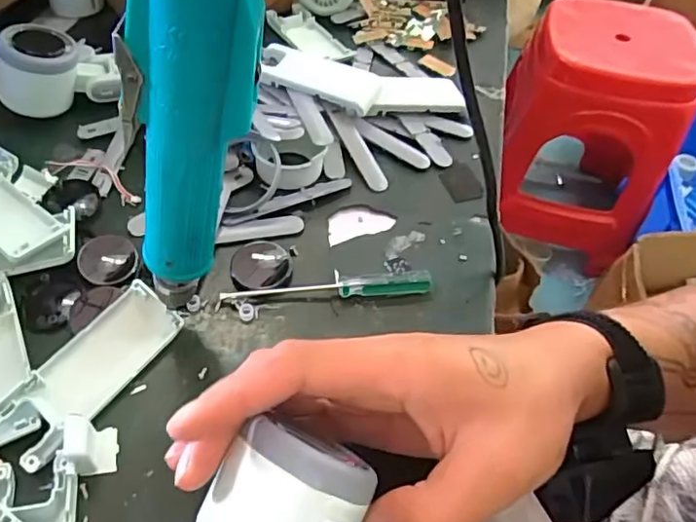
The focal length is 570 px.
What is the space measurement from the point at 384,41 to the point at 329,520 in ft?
1.408

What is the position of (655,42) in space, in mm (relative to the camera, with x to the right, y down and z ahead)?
(554, -406, 1118)

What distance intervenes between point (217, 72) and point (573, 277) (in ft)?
4.187

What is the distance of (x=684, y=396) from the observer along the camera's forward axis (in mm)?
341

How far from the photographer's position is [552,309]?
1.355m

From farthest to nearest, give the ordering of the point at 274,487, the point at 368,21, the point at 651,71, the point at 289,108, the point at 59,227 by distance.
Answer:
the point at 651,71, the point at 368,21, the point at 289,108, the point at 59,227, the point at 274,487

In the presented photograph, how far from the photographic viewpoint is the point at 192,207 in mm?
236

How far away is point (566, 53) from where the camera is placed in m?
1.109

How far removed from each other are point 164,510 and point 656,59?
1.136 meters

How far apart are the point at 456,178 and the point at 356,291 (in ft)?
0.434

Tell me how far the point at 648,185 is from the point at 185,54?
1212 mm

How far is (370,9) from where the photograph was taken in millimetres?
555

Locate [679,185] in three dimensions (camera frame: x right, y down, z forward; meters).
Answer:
(0.809, -0.197, 1.563)

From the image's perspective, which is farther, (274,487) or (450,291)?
(450,291)

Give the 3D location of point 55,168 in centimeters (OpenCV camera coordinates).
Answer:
(-21.1, -6.6, 38.2)

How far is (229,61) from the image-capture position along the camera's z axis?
183 mm

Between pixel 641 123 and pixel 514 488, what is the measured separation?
1053 mm

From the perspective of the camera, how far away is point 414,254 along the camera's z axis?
1.237 ft

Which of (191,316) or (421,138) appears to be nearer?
(191,316)

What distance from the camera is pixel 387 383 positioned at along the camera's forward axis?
0.232 m

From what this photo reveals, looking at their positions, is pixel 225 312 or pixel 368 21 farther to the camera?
pixel 368 21

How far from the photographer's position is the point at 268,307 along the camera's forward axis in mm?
341

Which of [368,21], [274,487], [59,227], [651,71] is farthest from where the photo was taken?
[651,71]
